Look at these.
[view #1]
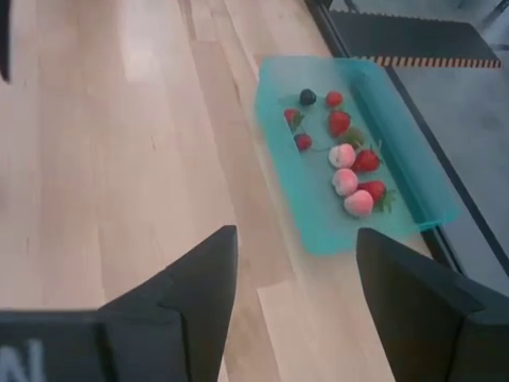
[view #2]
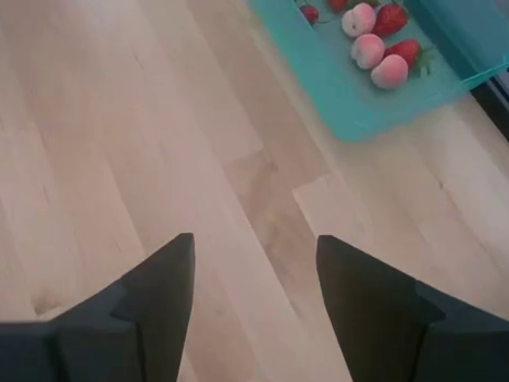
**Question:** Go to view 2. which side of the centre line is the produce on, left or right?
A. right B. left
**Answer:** A

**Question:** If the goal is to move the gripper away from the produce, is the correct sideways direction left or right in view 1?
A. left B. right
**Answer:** A

